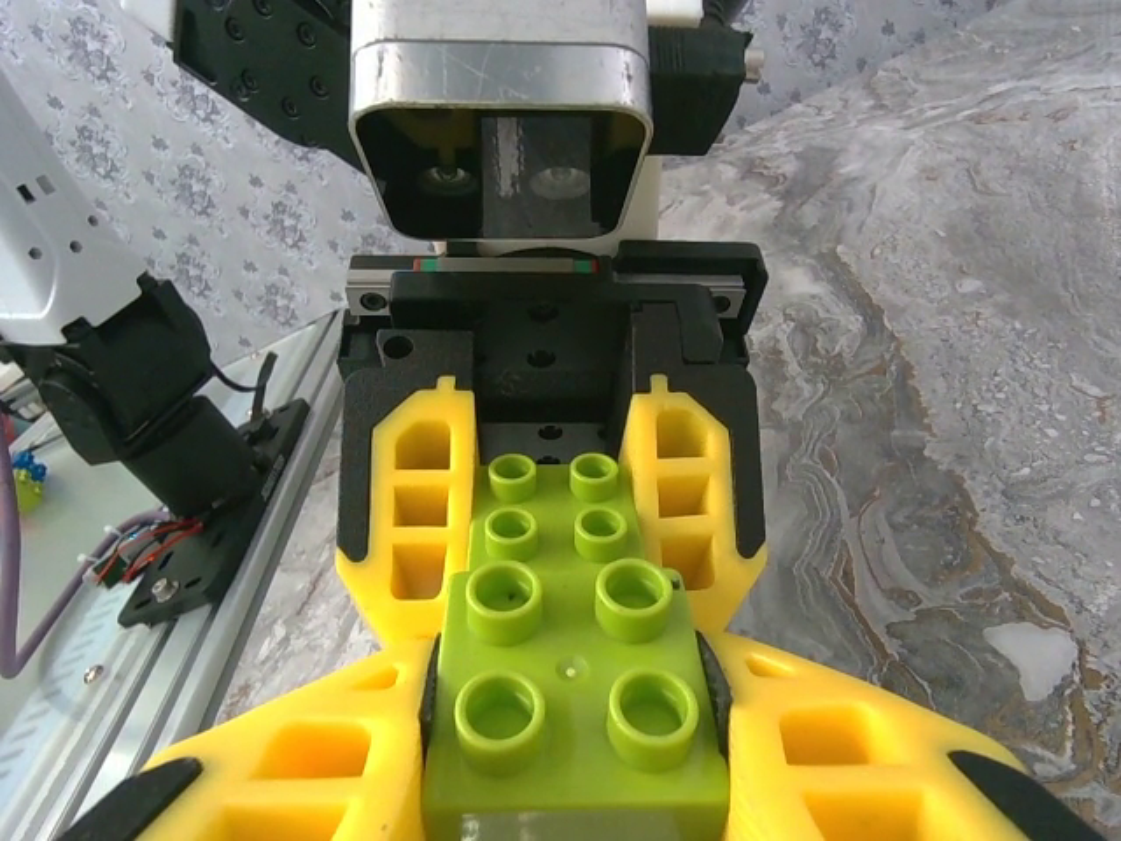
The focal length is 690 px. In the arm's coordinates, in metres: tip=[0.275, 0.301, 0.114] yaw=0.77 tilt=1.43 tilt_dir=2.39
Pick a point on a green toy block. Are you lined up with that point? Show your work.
Green toy block: at (573, 727)
Spot straight below the gripper: (570, 680)
Offset right in the picture ≈ 0.005 m
Offset up in the picture ≈ -0.016 m
Picture right, in the arm's axes = (cos(yaw), sin(yaw)) = (cos(0.77), sin(0.77)) = (0.718, 0.696)
Picture up, in the arm's axes = (-sin(yaw), cos(yaw)) = (-0.696, 0.718)
Move = offset right × picture right + offset up × picture up = 0.005 × (0.718, 0.696) + (-0.016) × (-0.696, 0.718) = (0.015, -0.008) m
Goal = tip + move = (0.275, 0.301) + (0.015, -0.008) = (0.290, 0.293) m
Length of the move = √(0.015² + (-0.008)²) = 0.017 m
Lined up (within 0.02 m)? 0.017 < 0.02, so yes
